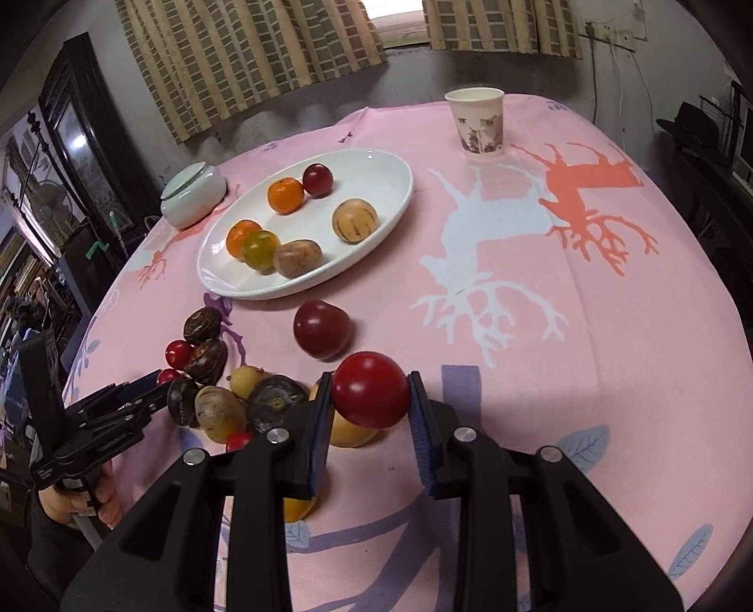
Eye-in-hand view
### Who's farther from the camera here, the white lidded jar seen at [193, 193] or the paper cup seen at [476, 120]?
the white lidded jar

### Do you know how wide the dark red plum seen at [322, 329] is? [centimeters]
4.1 centimeters

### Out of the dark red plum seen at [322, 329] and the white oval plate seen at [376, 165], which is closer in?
the dark red plum

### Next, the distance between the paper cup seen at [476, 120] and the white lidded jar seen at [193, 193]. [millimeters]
451 millimeters

